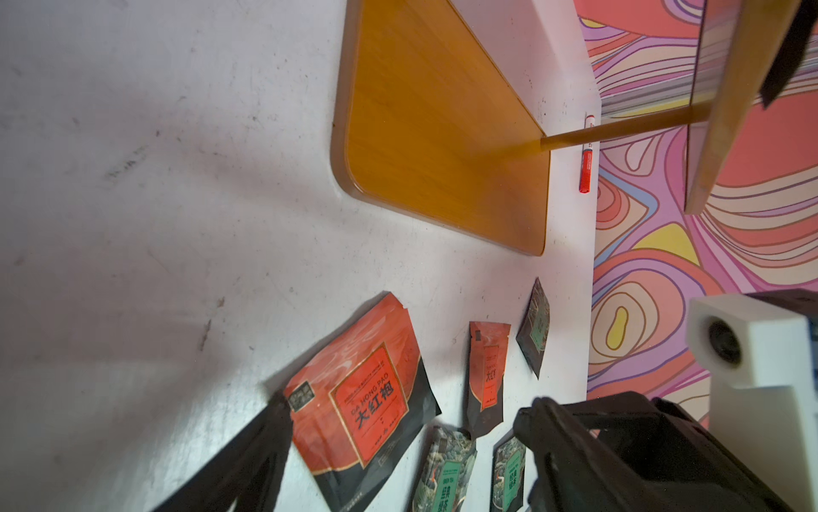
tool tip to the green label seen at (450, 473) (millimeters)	154
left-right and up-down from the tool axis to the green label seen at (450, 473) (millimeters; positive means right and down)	(29, 141)
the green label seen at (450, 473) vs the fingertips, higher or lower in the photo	lower
